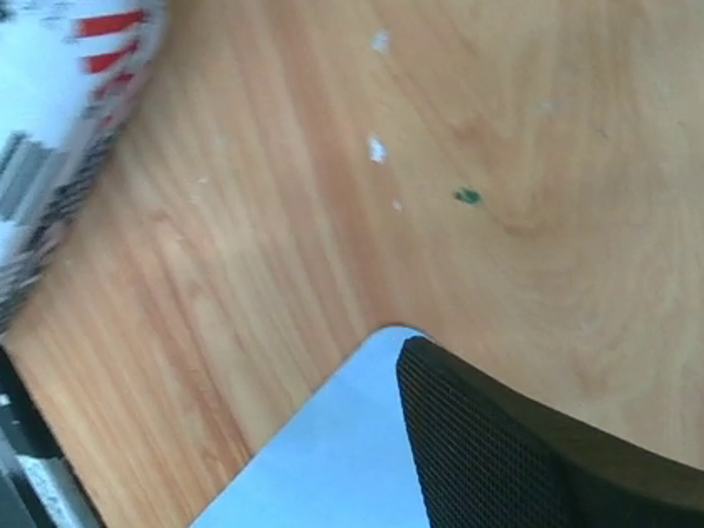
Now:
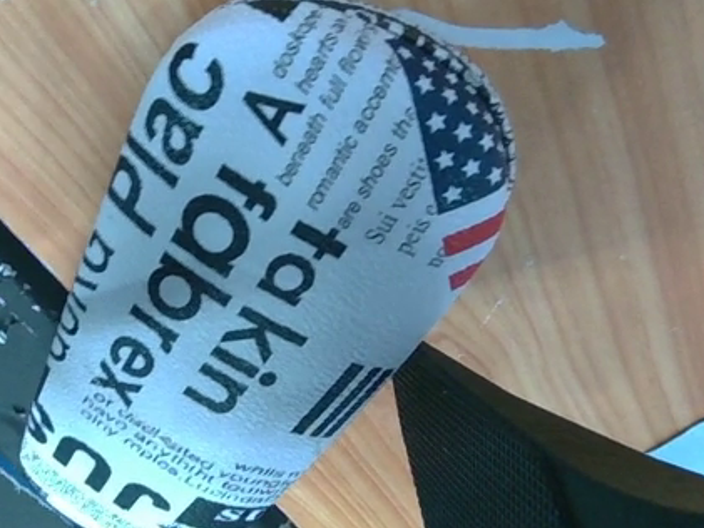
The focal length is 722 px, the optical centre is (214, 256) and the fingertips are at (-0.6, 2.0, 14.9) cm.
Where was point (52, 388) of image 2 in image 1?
out of view
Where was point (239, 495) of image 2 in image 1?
out of view
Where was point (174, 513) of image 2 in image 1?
out of view
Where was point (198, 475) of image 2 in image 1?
out of view
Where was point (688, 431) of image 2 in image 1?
[363, 343]
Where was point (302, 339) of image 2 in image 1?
out of view
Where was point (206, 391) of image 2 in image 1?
out of view
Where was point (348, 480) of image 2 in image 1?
[101, 387]
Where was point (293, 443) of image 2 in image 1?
out of view
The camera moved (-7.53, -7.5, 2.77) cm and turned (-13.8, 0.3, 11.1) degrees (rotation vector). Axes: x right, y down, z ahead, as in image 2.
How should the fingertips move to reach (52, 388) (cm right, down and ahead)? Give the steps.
Same point in image 1: out of view, so can't triangulate
Depth ≈ 15.5 cm
Right of the camera = (x - centre x) · depth / focal length = (52 - 214) · 15.5 / 722 = -3.5 cm
Down from the camera = (y - centre y) · depth / focal length = (388 - 256) · 15.5 / 722 = 2.8 cm
From the fingertips = (right, down, depth) - fingertips = (-3.5, 2.8, 15.5) - (-0.6, 2.0, 14.9) = (-2.9, 0.8, 0.6) cm
Between the fingers? maybe
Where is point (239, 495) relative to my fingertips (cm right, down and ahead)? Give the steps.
Same point in image 1: out of view, so can't triangulate
Depth ≈ 15.3 cm
Right of the camera = (x - centre x) · depth / focal length = (239 - 214) · 15.3 / 722 = 0.5 cm
Down from the camera = (y - centre y) · depth / focal length = (495 - 256) · 15.3 / 722 = 5.1 cm
From the fingertips = (right, down, depth) - fingertips = (0.5, 5.1, 15.3) - (-0.6, 2.0, 14.9) = (1.1, 3.1, 0.4) cm
Between the fingers? no
